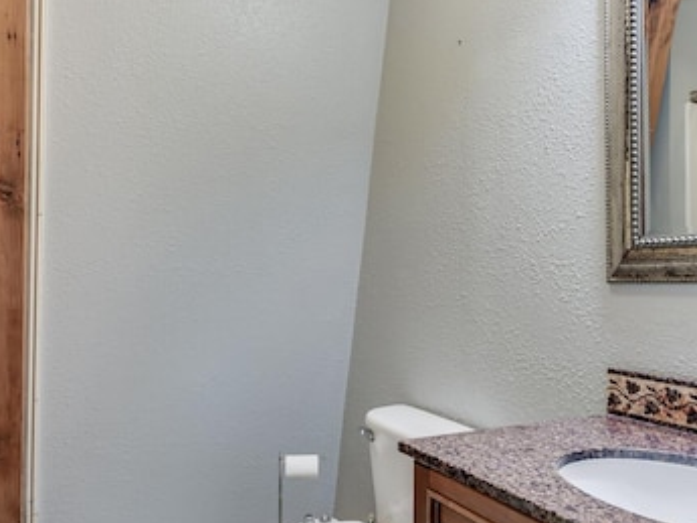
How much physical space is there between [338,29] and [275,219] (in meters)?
0.70

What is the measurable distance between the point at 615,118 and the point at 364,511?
1.59 metres

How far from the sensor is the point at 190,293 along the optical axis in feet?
6.84

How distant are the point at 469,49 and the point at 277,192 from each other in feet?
2.63

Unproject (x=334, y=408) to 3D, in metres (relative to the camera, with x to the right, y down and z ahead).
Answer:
(-0.06, 0.59, 2.40)

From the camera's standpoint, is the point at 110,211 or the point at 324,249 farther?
the point at 324,249

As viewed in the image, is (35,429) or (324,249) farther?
(324,249)

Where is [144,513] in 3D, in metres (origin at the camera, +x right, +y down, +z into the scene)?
(-0.72, 0.89, 2.09)

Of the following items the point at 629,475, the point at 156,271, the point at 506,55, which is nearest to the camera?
the point at 629,475

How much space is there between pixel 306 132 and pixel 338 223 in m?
0.36

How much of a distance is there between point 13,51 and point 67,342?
89cm

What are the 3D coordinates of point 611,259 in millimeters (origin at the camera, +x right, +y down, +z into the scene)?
(593, -3, 1369)

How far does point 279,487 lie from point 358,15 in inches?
69.6

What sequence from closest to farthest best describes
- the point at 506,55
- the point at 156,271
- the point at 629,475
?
the point at 629,475, the point at 506,55, the point at 156,271

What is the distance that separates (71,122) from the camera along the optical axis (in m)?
1.84

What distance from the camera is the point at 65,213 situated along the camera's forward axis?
1.87 metres

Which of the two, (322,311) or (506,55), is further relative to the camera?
(322,311)

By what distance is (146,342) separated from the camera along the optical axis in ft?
6.71

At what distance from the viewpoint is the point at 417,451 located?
1.08 metres

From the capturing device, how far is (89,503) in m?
2.01

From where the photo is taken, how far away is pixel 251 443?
2247 mm

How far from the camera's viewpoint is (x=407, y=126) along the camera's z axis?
2104 mm

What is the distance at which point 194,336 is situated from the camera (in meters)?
2.11
